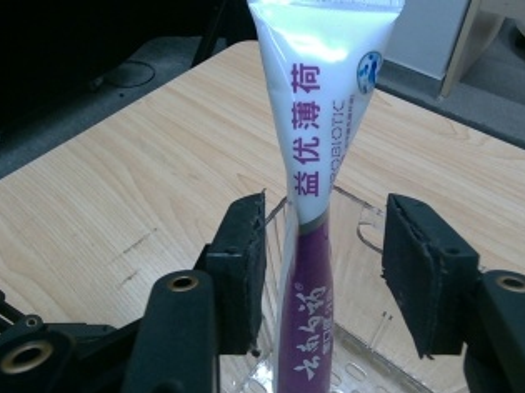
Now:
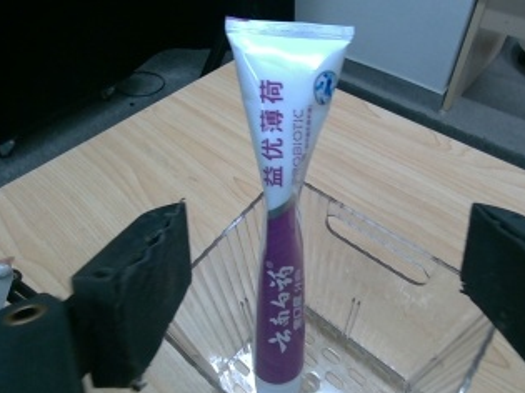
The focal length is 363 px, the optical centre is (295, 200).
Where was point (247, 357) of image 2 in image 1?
[264, 377]
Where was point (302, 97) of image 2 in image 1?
[343, 85]
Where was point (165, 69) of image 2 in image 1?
[155, 58]
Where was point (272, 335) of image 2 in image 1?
[299, 363]
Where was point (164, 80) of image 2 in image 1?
[154, 70]
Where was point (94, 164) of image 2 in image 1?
[84, 162]
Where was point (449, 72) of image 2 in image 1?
[447, 57]
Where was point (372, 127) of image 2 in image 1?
[383, 116]
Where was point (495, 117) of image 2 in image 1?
[494, 102]
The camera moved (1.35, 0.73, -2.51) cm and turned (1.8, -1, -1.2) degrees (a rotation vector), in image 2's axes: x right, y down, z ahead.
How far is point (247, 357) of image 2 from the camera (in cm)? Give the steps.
Same point in image 1: (264, 377)
Lens distortion: small
Without the rotation = (264, 377) rotated by (-1.8, 1, 1.2) degrees = (266, 390)
Parallax in y = 390 - 357 = 33 px
Pixels from centre = 390 - 200 = 190 px
Depth = (focal length × move down - pixels from centre × move ahead) / parallax = (363 × 0.73 - 190 × (-2.51)) / 33 = (264.99 - (-476.9)) / 33 = 741.89 / 33 = 22.5 cm
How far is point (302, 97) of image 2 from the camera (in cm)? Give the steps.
Same point in image 1: (343, 85)
Lens distortion: small
Without the rotation = (343, 85) rotated by (-1.8, 1, 1.2) degrees = (351, 98)
Parallax in x = 351 - 302 = 49 px
Pixels from centre = 351 - 295 = 56 px
Depth = (focal length × move right - pixels from centre × move ahead) / parallax = (363 × 1.35 - 56 × (-2.51)) / 49 = (490.05 - (-140.56)) / 49 = 630.61 / 49 = 12.9 cm
